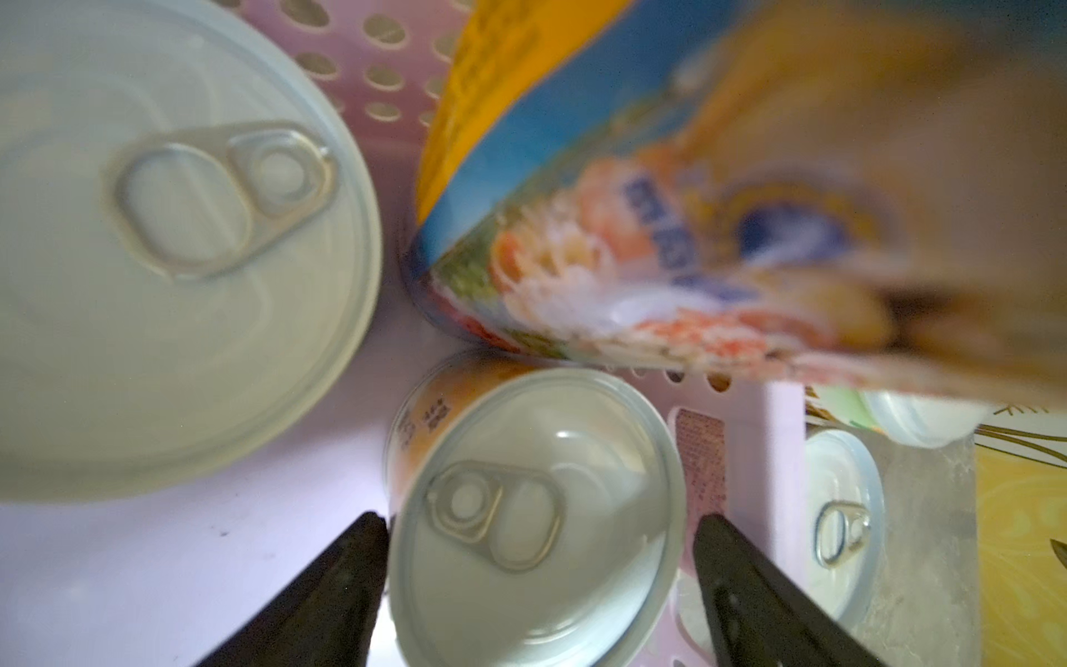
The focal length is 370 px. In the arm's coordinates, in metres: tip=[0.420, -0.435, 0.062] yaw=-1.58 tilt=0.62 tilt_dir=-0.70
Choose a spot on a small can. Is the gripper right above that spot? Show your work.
Small can: at (537, 509)
Spot straight below the gripper: (535, 534)
Error right in the image ≈ -0.004 m
Error up in the image ≈ 0.010 m
Image right, in the arm's axes = (cos(yaw), sin(yaw)) = (cos(-1.58), sin(-1.58)) = (-0.009, -1.000)
Image up, in the arm's axes = (-sin(yaw), cos(yaw)) = (1.000, -0.009)
Move = error right × image right + error up × image up = -0.004 × (-0.009, -1.000) + 0.010 × (1.000, -0.009) = (0.010, 0.004) m
New position = tip + move = (0.420, -0.435) + (0.010, 0.004) = (0.430, -0.431) m
Distance to move = √(0.010² + 0.004²) = 0.011 m
Lined up (within 0.02 m)? 0.011 < 0.02, so yes
